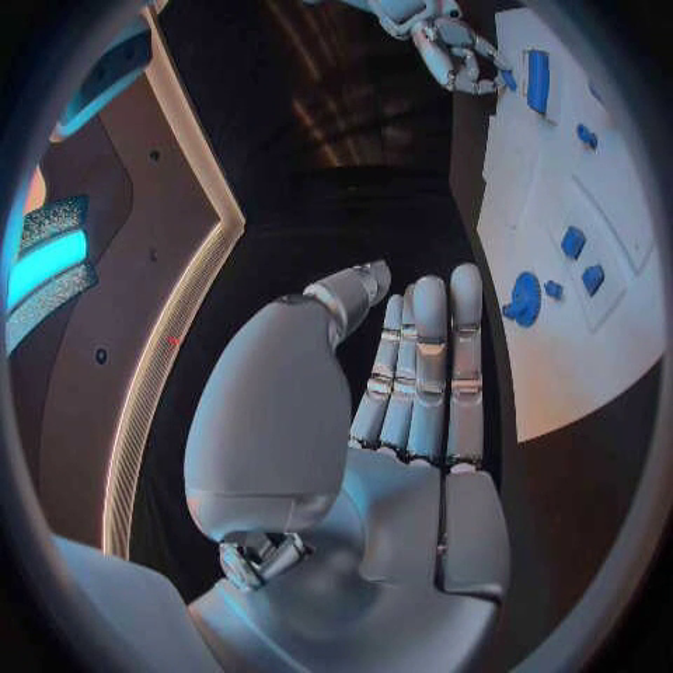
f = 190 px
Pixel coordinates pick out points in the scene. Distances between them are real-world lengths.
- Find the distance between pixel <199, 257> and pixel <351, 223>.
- Straight line: 124.0 centimeters.
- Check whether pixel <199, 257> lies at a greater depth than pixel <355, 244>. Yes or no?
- Yes
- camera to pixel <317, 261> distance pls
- Its depth is about 103.2 centimeters.
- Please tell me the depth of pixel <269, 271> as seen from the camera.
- Close to 116.5 centimeters.
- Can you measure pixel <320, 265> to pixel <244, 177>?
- About 114.7 centimeters, straight-line.
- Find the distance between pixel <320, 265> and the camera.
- It's roughly 101.4 centimeters from the lens.
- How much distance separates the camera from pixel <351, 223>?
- The camera is 106.1 centimeters from pixel <351, 223>.
